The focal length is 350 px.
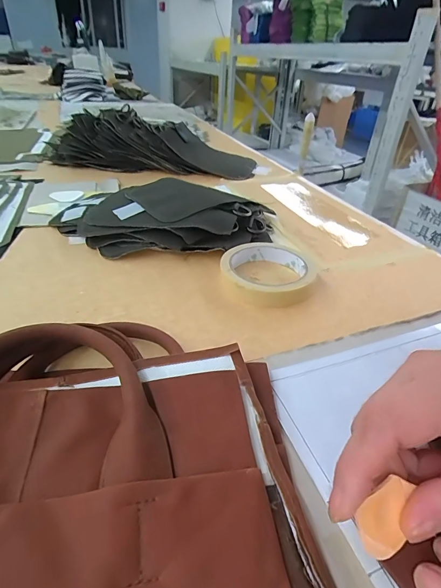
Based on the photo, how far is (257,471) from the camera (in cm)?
17.9

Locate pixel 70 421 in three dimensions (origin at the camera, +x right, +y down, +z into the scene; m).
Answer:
(-0.083, 0.071, 0.195)

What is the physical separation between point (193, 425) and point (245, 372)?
53 millimetres

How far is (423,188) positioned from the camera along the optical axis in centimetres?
170.5

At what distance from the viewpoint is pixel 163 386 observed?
21.9cm

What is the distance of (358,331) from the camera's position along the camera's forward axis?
304 mm

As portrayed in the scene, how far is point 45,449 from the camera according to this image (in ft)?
0.60

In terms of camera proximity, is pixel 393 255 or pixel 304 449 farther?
pixel 393 255

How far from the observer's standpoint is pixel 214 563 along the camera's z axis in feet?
0.49

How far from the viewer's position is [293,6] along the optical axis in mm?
2280

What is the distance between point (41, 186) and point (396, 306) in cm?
54.1

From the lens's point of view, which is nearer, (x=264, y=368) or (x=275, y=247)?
(x=264, y=368)

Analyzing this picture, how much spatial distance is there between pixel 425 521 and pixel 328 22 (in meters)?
2.78

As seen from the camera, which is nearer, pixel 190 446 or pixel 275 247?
pixel 190 446

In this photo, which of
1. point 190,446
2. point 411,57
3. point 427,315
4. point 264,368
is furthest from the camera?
point 411,57

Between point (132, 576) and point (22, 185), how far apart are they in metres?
0.59

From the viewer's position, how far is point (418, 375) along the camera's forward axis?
16.8cm

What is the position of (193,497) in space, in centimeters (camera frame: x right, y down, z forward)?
(-1.3, 9.7, 16.6)

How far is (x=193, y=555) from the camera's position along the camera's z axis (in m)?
0.15

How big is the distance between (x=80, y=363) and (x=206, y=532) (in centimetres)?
15.5

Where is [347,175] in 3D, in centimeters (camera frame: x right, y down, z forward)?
(93.7, -87.7, 258.2)

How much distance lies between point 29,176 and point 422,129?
203.1 centimetres

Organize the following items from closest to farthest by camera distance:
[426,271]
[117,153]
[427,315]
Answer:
[427,315], [426,271], [117,153]
